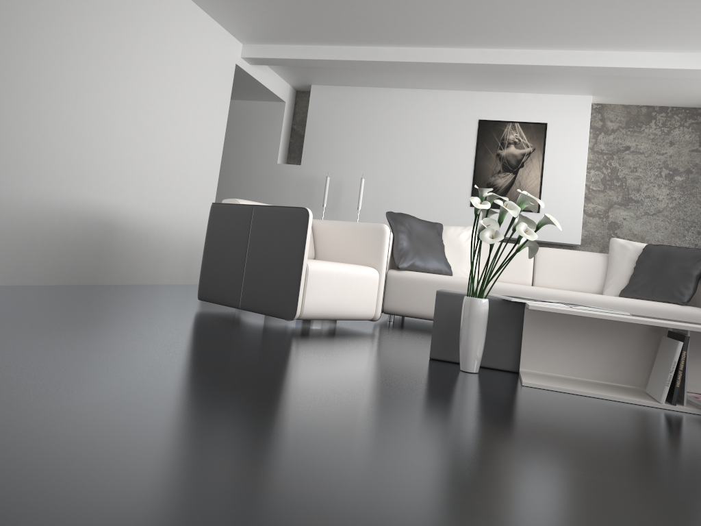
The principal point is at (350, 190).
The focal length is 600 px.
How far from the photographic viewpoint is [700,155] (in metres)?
6.45

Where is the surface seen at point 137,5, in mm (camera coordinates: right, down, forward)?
(-1631, -1422, 4624)

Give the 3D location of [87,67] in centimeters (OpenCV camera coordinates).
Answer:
(-182, -85, 416)

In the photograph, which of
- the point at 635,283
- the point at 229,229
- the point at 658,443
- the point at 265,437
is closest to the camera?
the point at 265,437

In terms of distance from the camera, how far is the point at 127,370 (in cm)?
178

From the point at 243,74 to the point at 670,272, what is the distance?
4538 millimetres

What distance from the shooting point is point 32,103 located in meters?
3.74

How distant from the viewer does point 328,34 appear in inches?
226

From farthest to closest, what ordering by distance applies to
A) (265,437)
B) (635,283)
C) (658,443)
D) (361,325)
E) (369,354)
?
1. (635,283)
2. (361,325)
3. (369,354)
4. (658,443)
5. (265,437)

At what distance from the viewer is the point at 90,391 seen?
4.93 feet

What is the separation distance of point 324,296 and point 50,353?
166cm

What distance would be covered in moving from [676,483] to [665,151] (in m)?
5.97

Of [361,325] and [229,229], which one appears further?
[361,325]

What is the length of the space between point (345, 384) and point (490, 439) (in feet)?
1.91

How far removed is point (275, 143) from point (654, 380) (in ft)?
18.6

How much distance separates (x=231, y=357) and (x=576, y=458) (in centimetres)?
124

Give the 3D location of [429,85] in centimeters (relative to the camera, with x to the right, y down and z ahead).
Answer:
(91, -120, 693)

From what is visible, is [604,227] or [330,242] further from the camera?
[604,227]

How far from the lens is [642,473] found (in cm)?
139

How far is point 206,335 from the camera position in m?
2.64

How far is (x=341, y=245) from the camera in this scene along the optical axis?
399 centimetres

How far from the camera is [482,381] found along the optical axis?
2.36m

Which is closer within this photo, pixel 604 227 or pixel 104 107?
pixel 104 107
